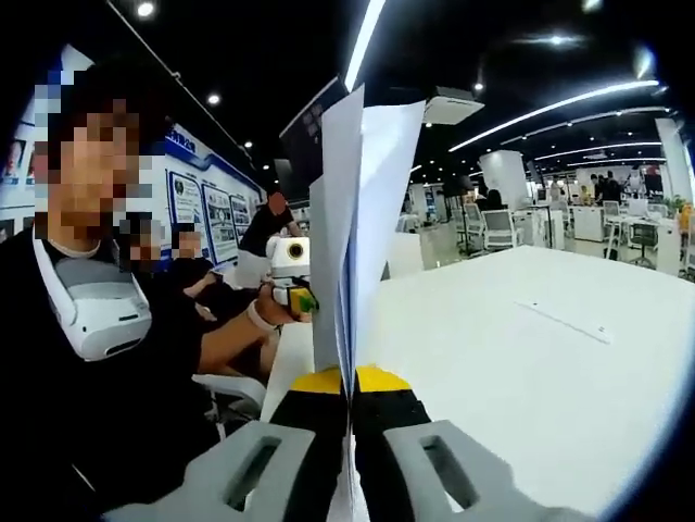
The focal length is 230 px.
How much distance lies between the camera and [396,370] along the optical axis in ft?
1.008
